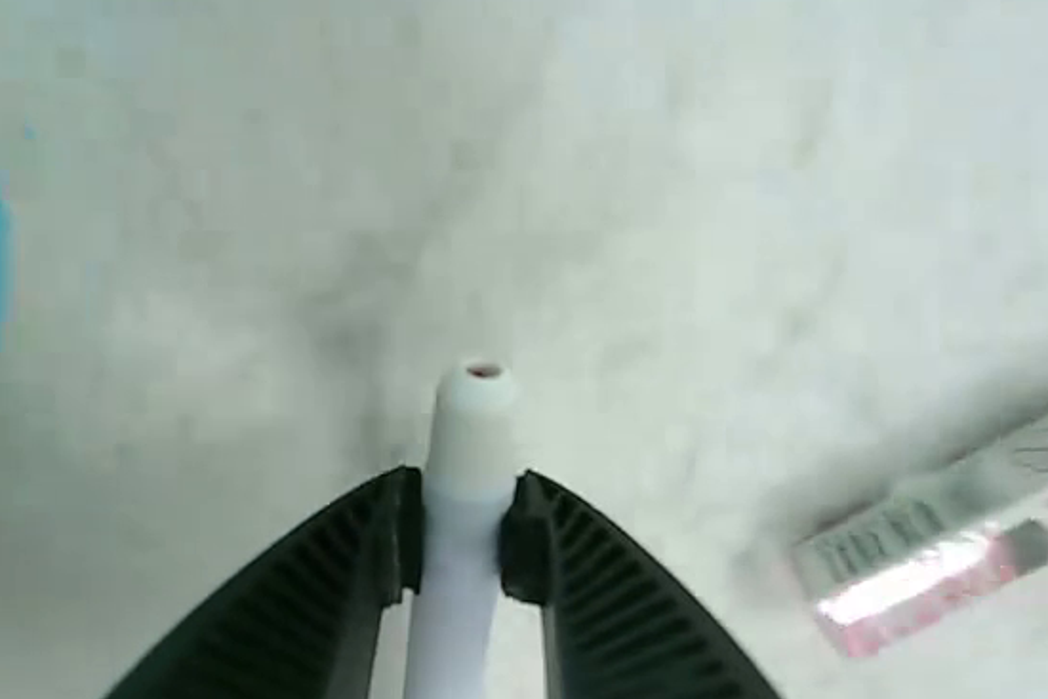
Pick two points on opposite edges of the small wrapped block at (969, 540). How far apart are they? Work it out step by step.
True span ≈ 2.3 cm
Opposite edges: (934, 471), (995, 590)
Span in pixels = sqrt((995 - 934)^2 + (590 - 471)^2) = 134 px
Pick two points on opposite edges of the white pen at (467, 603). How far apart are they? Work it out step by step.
True span ≈ 1.3 cm
Opposite edges: (415, 596), (496, 608)
Span in pixels = sqrt((496 - 415)^2 + (608 - 596)^2) = 82 px
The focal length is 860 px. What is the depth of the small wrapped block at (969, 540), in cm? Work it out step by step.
Distance = focal length * true span / span in pixels = 860 * 2.3 / 134 = 14.8 cm
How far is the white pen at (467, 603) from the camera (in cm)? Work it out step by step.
Distance = focal length * true span / span in pixels = 860 * 1.3 / 82 = 13.6 cm
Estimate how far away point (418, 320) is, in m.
0.15
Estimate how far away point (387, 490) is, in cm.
12.8
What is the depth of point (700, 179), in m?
0.14
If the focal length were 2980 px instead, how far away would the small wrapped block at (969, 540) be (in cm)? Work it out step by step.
Distance = focal length * true span / span in pixels = 2980 * 2.3 / 134 = 51.1 cm
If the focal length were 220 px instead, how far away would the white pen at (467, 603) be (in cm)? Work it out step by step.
Distance = focal length * true span / span in pixels = 220 * 1.3 / 82 = 3.5 cm
